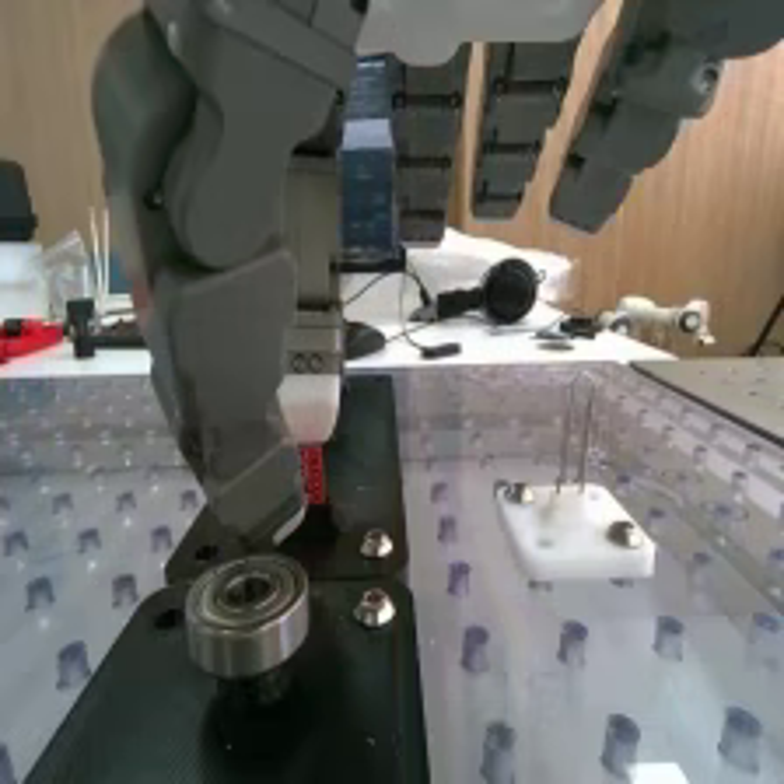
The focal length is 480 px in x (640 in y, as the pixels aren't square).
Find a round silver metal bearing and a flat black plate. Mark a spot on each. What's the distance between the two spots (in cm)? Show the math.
Round silver metal bearing: pixel (250, 617), depth ~ 9.0 cm
Flat black plate: pixel (344, 701), depth ~ 9.3 cm
Difference across the image ~ 2.2 cm
Depth difference = 9.3 - 9.0 = 0.3 cm
Distance = sqrt(difference across the image**2 + depth difference**2) = sqrt(2.2**2 + 0.3**2) = 2.2 cm
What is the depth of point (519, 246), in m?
2.52
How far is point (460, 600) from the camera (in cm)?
13.3
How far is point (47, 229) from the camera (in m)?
2.62
